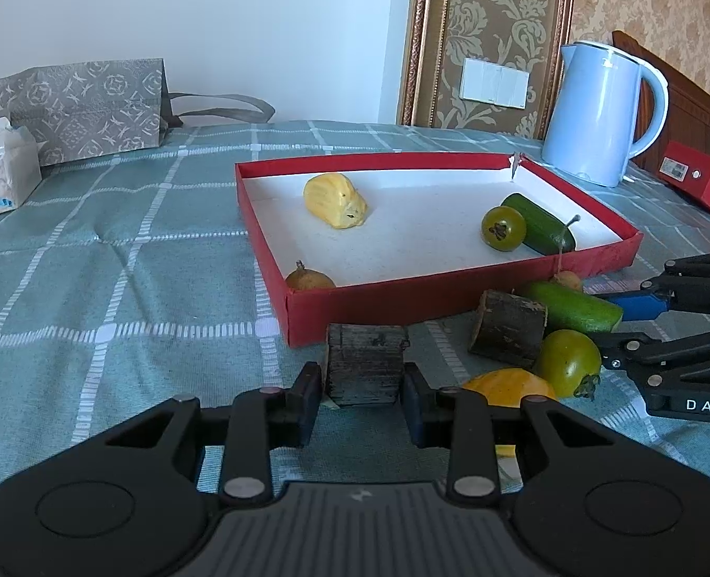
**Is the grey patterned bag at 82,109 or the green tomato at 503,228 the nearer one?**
the green tomato

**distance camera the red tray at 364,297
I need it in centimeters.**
around 18.2 centimeters

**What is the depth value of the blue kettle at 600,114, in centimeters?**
around 48.7 centimeters

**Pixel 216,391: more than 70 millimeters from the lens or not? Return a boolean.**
true

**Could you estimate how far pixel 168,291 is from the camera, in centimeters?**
around 21.3 centimeters

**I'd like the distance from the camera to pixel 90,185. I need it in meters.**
around 0.338 meters

